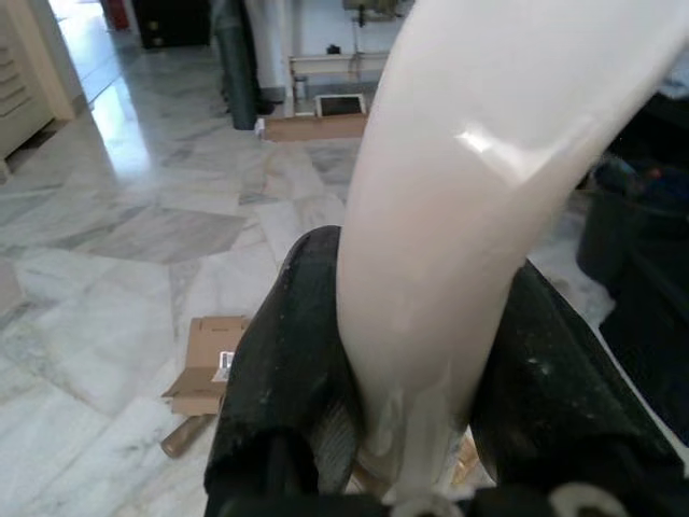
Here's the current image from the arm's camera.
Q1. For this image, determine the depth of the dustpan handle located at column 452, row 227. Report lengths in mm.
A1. Approx. 75mm

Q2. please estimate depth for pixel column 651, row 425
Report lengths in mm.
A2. Approx. 82mm

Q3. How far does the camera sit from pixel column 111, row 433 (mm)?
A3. Approx. 881mm

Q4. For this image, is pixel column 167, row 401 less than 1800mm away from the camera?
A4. Yes

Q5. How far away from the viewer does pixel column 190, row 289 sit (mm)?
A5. Approx. 1225mm

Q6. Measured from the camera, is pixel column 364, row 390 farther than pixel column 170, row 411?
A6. No

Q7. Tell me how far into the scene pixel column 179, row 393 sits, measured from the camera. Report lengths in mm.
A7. Approx. 897mm

